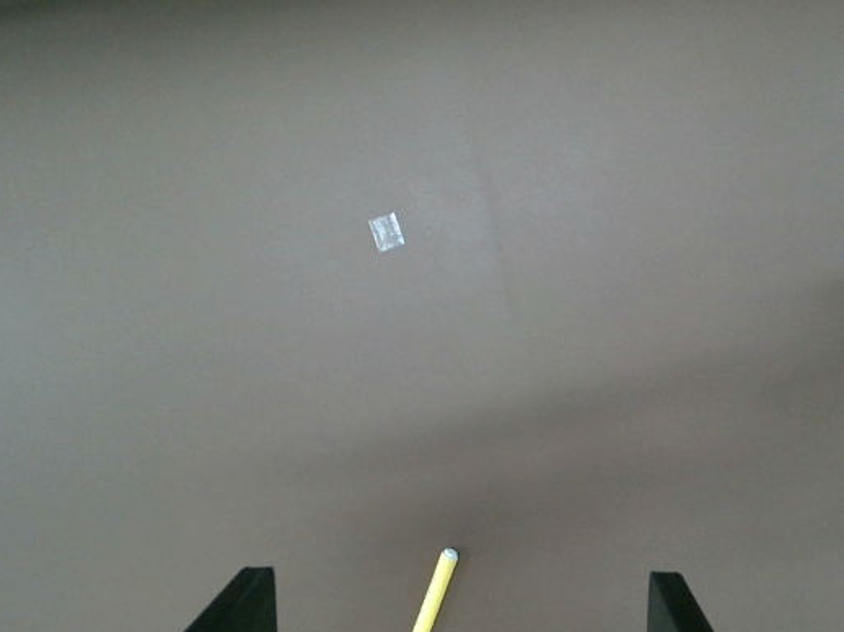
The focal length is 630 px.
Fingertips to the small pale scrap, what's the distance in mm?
436
